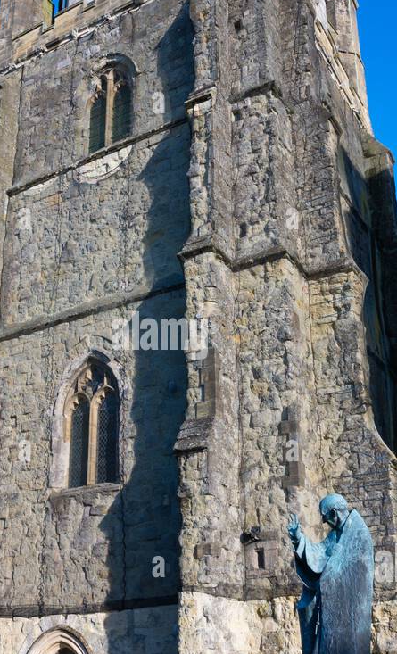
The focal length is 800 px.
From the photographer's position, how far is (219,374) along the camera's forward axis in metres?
13.2

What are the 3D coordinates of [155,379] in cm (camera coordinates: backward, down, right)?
(-1477, 99, -80)

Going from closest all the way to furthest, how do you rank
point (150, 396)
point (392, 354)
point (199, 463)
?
point (199, 463) < point (150, 396) < point (392, 354)

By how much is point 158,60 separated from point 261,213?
5561 mm

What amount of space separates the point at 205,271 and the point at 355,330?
2952 millimetres

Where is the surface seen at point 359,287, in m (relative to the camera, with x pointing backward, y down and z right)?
(-14.91, -0.71, 2.95)

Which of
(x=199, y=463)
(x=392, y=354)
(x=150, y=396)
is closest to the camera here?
(x=199, y=463)

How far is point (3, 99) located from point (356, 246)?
31.3ft

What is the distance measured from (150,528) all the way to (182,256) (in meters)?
4.80

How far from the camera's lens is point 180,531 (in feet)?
40.0

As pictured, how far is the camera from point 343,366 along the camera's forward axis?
47.3ft

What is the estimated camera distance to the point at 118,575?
1377 cm

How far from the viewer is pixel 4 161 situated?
19636 millimetres

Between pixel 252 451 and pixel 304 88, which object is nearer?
pixel 252 451

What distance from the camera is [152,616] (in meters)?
13.1

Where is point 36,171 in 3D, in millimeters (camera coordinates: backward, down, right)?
(-19453, -3754, -3948)

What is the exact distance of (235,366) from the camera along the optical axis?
1397 centimetres

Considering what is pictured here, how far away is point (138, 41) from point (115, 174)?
3532 millimetres

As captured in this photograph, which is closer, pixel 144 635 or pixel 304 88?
pixel 144 635

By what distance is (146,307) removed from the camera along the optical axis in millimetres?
15509

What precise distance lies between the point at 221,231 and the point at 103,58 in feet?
24.2

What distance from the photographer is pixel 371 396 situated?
56.4 ft

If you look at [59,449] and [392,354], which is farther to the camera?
[392,354]
